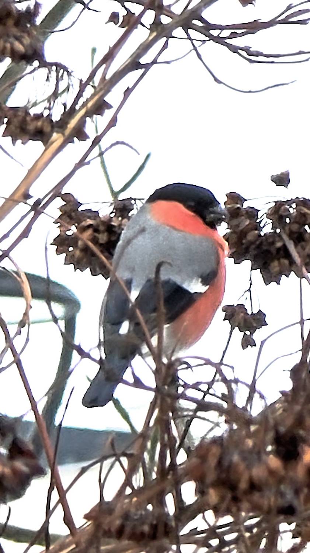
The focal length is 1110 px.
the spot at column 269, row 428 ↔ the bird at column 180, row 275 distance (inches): 12.9
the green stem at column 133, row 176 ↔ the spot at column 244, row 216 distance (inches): 4.6
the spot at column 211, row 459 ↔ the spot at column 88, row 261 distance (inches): 7.4
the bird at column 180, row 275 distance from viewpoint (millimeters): 688
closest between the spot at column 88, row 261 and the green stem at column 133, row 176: spot at column 88, row 261
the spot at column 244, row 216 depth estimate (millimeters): 519
